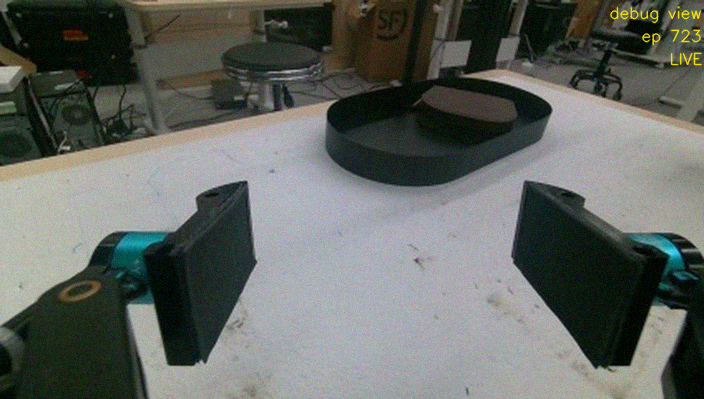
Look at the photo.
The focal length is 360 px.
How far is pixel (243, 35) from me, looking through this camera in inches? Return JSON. {"answer_in": 67.8}
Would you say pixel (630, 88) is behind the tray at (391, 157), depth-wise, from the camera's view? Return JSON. {"answer": true}
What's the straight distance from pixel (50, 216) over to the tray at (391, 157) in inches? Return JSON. {"answer_in": 10.0}
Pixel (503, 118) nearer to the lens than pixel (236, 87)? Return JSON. {"answer": true}
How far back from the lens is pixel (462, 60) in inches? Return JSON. {"answer_in": 88.4}
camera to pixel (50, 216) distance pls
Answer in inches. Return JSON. {"answer_in": 9.9}
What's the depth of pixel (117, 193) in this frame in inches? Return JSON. {"answer_in": 10.9}
